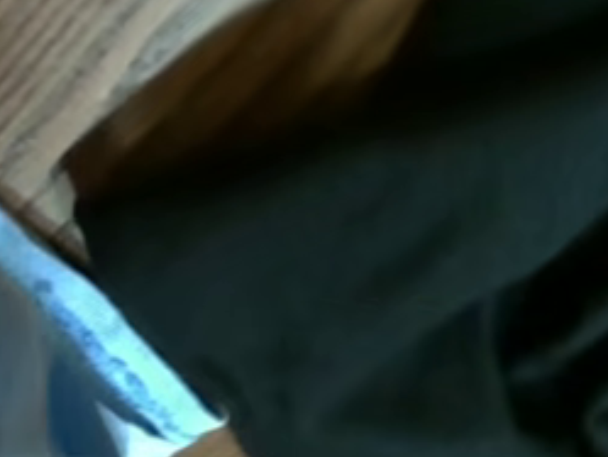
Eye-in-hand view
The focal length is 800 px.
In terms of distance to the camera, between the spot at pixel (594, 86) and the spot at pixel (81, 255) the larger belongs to the spot at pixel (81, 255).
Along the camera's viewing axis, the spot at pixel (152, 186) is sixteen centimetres out.
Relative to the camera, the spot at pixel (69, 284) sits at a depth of seventeen centimetres.
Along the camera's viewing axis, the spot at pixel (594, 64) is fifteen centimetres out.
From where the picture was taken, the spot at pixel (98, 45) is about fourteen centimetres away.
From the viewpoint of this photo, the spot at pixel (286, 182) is fifteen centimetres away.
